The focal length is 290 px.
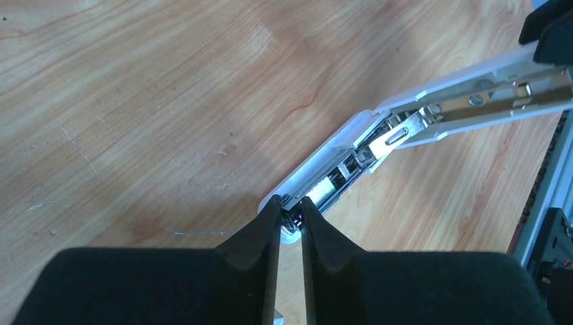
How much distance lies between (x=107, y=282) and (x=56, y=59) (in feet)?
0.424

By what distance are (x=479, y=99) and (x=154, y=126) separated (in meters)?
0.154

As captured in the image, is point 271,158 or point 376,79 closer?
point 271,158

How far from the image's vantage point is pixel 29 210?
0.368 ft

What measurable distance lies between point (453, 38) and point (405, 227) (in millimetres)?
181

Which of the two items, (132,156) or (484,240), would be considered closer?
(132,156)

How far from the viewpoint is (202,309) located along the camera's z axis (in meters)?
0.033

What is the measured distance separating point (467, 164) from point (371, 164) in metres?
0.151

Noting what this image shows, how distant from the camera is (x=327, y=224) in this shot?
0.342ft

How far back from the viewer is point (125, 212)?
128mm

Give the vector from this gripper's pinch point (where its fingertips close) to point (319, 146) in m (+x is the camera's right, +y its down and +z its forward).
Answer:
(0.017, -0.030, 0.026)

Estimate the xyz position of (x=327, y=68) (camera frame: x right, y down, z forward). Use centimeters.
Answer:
(2.3, -6.3, 18.9)

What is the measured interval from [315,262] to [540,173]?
0.415 metres

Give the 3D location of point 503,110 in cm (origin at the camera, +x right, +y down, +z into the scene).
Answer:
(9.7, -2.5, 13.2)

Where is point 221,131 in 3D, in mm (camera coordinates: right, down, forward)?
(-36, -18, 152)

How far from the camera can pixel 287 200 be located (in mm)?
155

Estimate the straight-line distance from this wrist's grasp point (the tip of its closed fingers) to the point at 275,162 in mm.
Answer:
28

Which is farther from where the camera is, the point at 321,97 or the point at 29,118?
the point at 321,97

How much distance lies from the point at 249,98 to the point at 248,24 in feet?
0.139

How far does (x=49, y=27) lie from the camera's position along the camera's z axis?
0.390ft

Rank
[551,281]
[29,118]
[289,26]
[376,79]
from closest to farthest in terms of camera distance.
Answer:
1. [29,118]
2. [289,26]
3. [376,79]
4. [551,281]

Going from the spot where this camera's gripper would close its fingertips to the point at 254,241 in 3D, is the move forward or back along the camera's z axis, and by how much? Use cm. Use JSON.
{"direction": "back", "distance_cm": 6.2}

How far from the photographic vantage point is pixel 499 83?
0.418 ft

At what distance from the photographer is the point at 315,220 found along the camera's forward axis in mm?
109

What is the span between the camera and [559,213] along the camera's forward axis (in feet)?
1.122

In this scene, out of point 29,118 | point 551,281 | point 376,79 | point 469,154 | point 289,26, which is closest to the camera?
point 29,118

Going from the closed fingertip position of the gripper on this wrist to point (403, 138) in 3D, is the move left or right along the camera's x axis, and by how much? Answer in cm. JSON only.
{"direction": "right", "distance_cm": 6.2}
